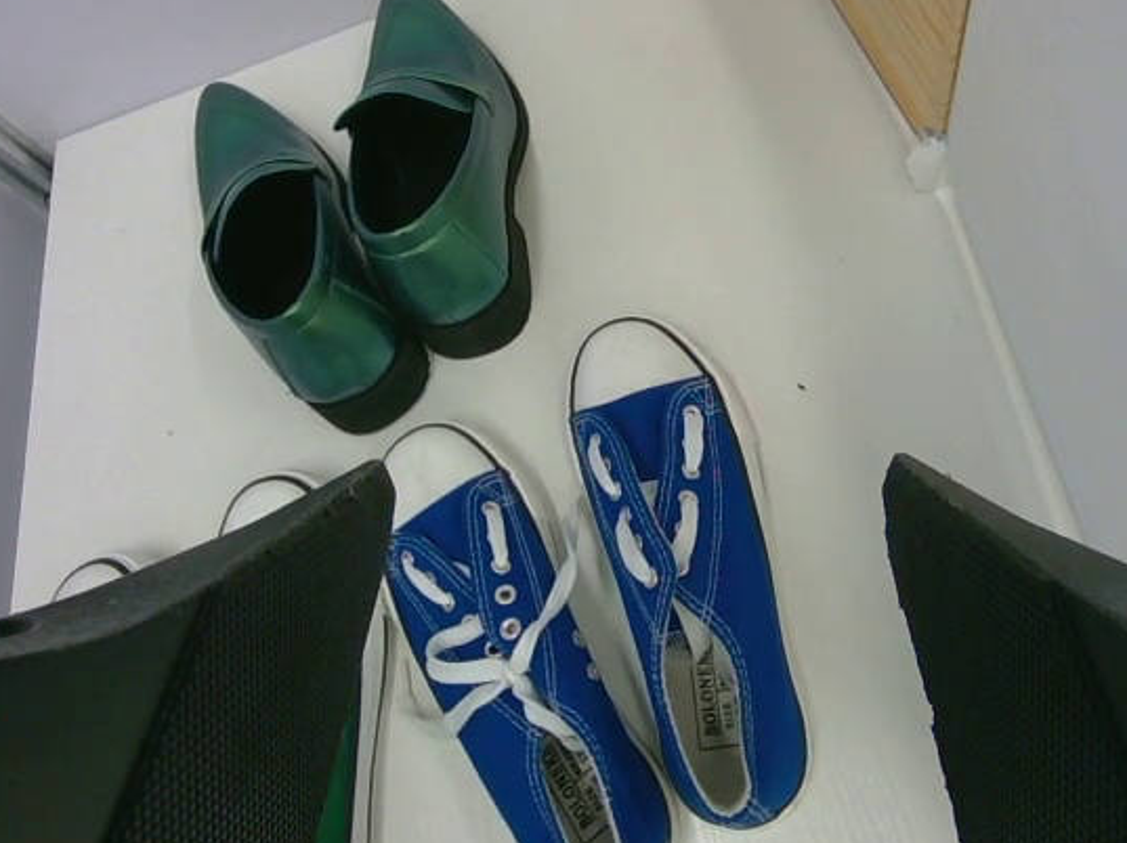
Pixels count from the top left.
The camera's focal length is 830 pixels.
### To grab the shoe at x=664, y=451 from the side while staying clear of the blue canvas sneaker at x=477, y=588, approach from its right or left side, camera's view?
Right

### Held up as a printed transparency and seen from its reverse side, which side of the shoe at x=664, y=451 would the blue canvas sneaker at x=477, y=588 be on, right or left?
Right

